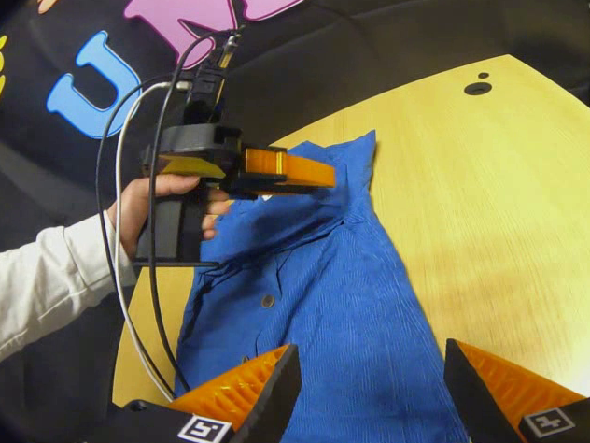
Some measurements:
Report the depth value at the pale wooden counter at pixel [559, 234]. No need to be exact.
20 cm.

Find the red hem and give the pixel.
Not found.

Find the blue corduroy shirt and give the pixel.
[335, 328]

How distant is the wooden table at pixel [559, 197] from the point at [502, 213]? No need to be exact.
7 cm.

